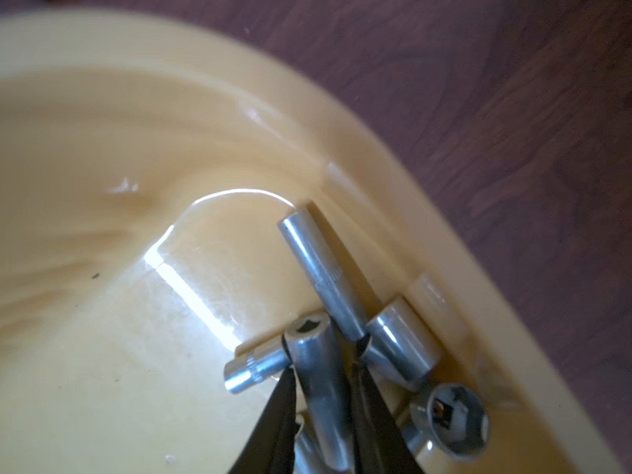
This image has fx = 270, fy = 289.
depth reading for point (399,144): 9.2cm
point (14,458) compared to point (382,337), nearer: point (382,337)
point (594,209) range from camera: 9.4cm
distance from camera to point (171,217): 9.5cm
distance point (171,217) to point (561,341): 15.7cm
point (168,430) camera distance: 11.0cm
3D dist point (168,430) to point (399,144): 13.6cm
